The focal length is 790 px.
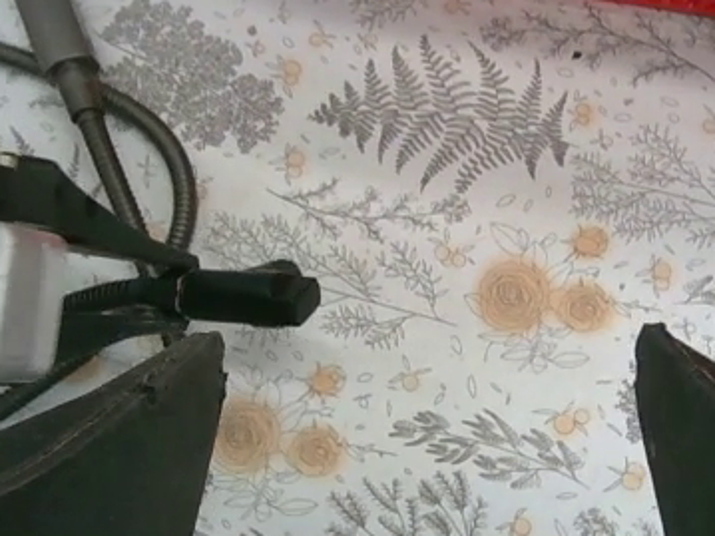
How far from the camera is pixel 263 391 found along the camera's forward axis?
450 mm

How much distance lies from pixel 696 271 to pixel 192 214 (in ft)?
0.972

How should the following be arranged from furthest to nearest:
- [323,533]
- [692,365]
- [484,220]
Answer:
[484,220], [323,533], [692,365]

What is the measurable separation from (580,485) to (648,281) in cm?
12.2

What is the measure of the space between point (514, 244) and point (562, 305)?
45mm

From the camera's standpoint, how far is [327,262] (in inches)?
18.20

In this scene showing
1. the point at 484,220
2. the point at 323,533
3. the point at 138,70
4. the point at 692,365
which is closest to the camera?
the point at 692,365

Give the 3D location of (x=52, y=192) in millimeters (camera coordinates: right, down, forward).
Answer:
(-101, -25, 272)

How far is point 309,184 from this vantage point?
0.473 m

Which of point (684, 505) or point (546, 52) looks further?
point (546, 52)

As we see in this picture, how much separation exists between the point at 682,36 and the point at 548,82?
0.092m

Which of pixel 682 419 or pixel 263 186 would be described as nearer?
pixel 682 419

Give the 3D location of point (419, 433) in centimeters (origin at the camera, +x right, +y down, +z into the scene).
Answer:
(3.5, 9.2, 43.7)

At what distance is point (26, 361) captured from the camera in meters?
0.216

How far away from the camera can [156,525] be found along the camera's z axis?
11.8 cm

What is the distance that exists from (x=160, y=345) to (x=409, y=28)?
0.801 feet

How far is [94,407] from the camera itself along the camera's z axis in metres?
0.109

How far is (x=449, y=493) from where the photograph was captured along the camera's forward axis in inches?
16.89

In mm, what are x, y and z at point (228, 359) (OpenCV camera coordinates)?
(-72, 52, 455)

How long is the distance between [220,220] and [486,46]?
0.642 feet

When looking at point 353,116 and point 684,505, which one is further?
point 353,116

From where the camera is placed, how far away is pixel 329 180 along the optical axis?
47.3cm

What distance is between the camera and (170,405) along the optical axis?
122mm
